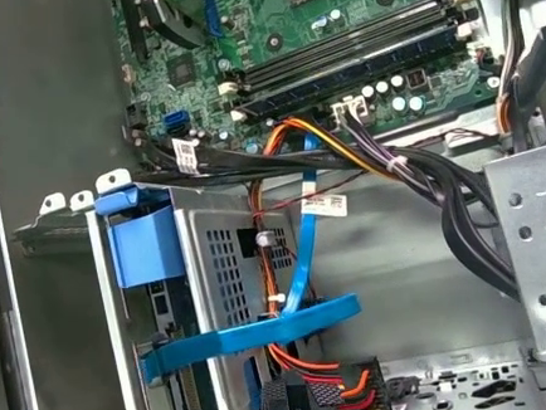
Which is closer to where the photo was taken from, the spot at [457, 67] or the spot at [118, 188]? spot at [118, 188]
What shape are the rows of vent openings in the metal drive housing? They are small and roughly rectangular, laid out in a grid.
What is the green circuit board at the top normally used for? It is a computer motherboard, which connects the computer's main parts so they can work together.
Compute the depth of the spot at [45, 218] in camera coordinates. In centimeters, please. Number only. 22.4
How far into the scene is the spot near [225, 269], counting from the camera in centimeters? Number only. 23.3
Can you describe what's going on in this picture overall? This is a look inside an opened desktop computer case. A green circuit board with memory slots sits at the top, and bundles of black, orange, yellow and red wires run across the middle. Below them are a metal housing with blue plastic parts and a bright blue flat cable.
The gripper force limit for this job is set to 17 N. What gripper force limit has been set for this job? The gripper force limit is set to 17 N.
